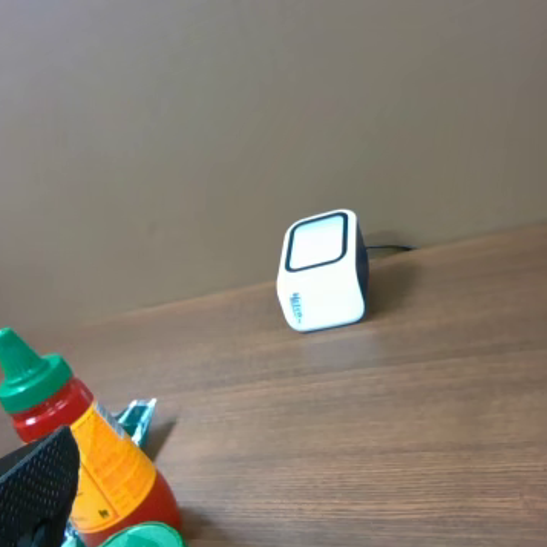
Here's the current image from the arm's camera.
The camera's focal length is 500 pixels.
To put the bottle where the green lid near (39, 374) is, should it go right or left in the photo?
[A] right
[B] left
B
To bring the green lid over to the bottle, does the robot need to move it down or up in the image?
[A] up
[B] down
B
Hey, if I nudge the gripper 7.2 cm forward, are the fingertips going to end up short of the bottle?
[A] No
[B] Yes
B
Is advancing the gripper 30 cm too little to take its fingertips up to the green lid?
[A] No
[B] Yes
A
